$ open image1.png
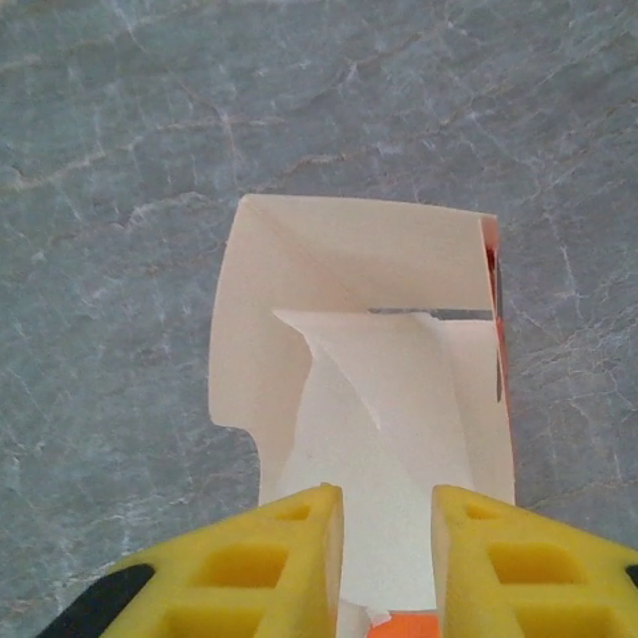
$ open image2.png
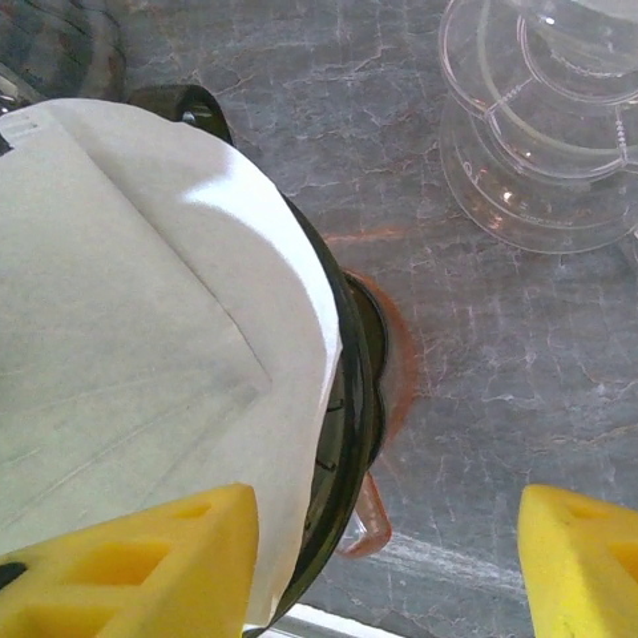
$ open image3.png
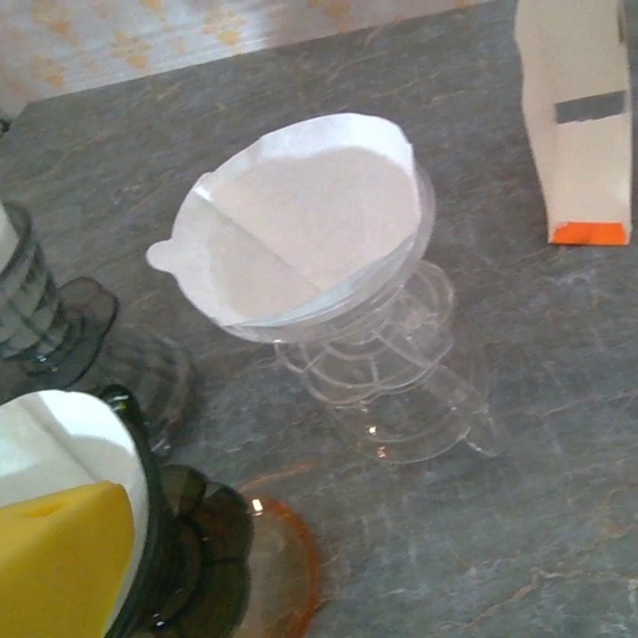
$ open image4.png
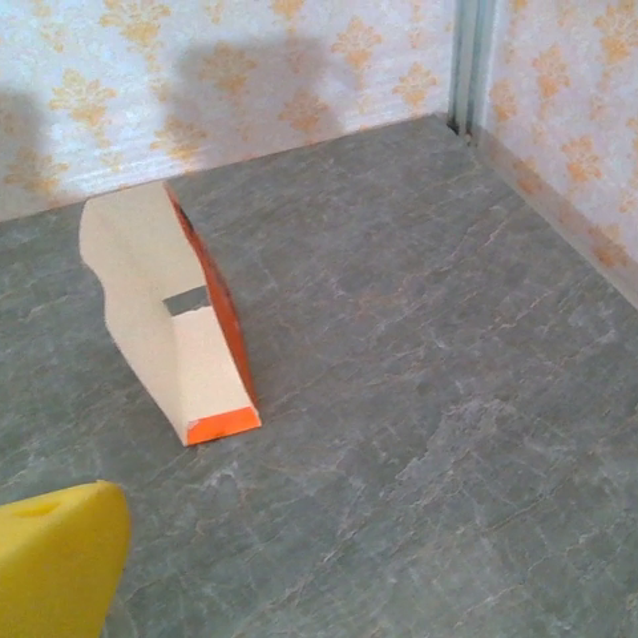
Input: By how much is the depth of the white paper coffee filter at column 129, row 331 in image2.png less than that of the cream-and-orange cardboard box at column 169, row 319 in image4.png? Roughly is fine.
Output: 29 cm
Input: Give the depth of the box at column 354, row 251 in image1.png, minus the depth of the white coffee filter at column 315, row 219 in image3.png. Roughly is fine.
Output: -11 cm
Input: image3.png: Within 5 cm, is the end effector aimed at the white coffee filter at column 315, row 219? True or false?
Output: true
